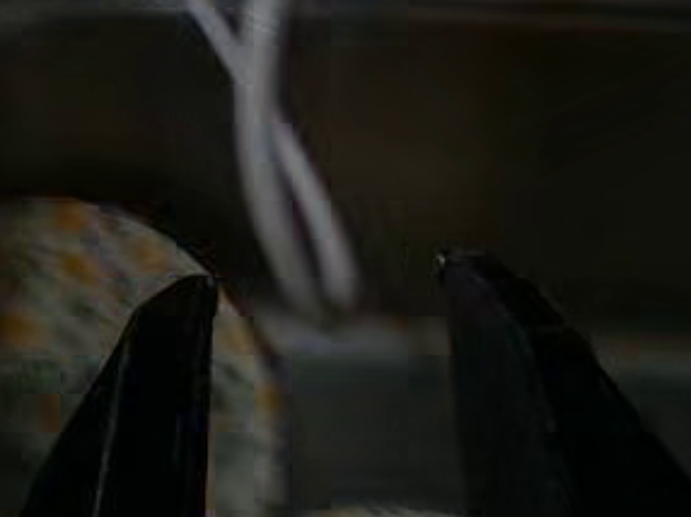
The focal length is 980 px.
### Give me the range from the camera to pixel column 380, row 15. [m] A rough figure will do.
The depth is 0.40 m.

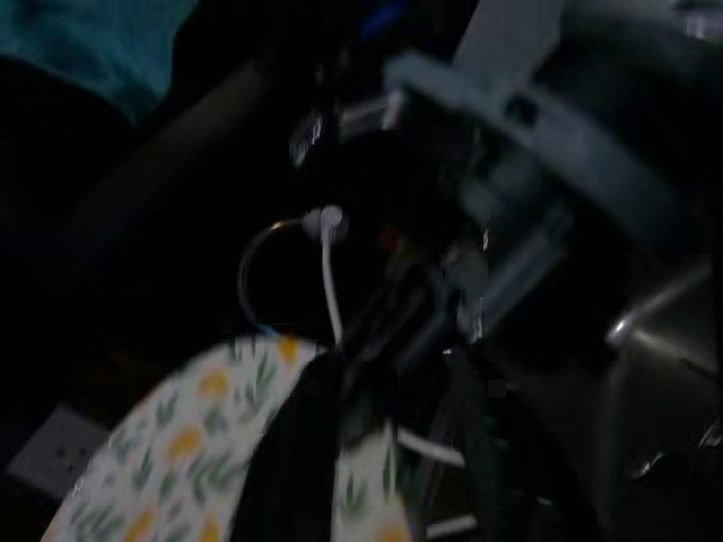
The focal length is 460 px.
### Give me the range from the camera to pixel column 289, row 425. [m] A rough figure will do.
The depth is 0.08 m.

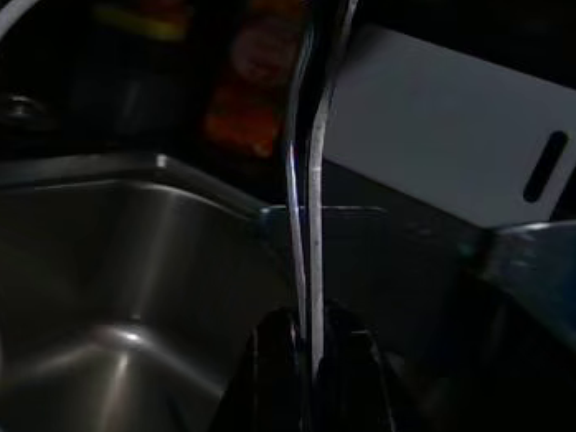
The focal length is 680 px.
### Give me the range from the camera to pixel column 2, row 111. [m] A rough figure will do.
The depth is 0.54 m.

